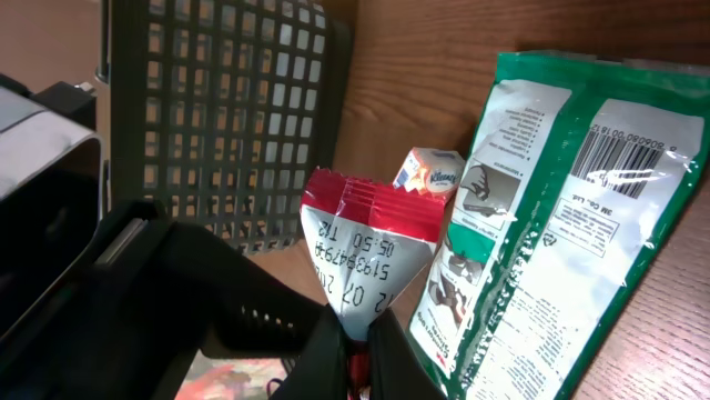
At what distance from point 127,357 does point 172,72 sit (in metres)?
0.342

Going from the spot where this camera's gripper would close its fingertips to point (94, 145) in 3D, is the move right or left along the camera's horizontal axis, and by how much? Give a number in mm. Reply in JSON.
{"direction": "left", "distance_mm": 57}

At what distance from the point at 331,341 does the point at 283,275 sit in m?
0.659

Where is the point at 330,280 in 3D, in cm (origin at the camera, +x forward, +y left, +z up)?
(8.0, 0.5, -1.8)

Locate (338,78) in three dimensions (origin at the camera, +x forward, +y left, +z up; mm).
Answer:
(485, 17, 161)

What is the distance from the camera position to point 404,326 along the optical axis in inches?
14.88

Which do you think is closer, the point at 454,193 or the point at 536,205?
the point at 536,205

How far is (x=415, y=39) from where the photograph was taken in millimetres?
370

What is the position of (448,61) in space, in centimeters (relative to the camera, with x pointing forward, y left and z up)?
(32.8, -8.9, 12.5)

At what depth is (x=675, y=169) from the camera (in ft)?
0.574

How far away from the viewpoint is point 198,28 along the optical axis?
377 mm

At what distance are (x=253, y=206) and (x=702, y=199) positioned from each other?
16.94 inches

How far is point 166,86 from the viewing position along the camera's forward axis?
1.237ft

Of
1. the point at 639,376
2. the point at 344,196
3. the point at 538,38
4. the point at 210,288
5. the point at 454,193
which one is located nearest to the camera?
the point at 344,196

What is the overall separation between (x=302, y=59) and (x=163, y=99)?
168mm

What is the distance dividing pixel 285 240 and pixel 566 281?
387 mm

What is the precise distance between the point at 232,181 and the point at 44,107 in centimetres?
39.2

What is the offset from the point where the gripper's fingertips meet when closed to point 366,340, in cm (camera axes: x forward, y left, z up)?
(-1.7, -0.3, 0.4)

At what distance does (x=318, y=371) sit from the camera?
0.197 feet

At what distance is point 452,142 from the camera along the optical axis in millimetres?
322

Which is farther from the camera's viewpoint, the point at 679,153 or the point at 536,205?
the point at 536,205

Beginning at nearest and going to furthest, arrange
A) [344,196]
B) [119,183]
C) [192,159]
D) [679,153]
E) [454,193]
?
[344,196] < [679,153] < [454,193] < [119,183] < [192,159]

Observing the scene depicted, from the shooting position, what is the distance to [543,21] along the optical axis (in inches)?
9.82

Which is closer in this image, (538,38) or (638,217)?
(638,217)

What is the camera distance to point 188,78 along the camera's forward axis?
15.21 inches

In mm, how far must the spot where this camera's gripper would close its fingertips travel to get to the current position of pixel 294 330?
52

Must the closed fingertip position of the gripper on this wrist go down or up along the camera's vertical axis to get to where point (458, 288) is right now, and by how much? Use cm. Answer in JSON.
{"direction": "down", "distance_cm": 3.5}
